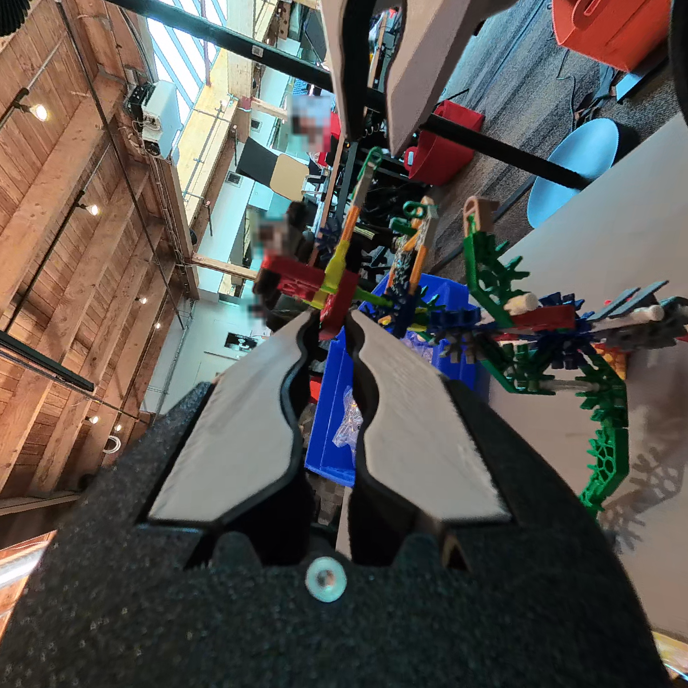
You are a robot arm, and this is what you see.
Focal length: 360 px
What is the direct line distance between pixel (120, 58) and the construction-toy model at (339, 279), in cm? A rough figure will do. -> ~529 cm
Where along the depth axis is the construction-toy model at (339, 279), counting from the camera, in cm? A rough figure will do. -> ~13 cm
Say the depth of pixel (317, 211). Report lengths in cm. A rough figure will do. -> ~258 cm
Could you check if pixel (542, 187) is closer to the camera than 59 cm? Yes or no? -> no
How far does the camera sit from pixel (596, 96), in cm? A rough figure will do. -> ~134 cm
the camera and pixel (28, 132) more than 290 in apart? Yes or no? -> no
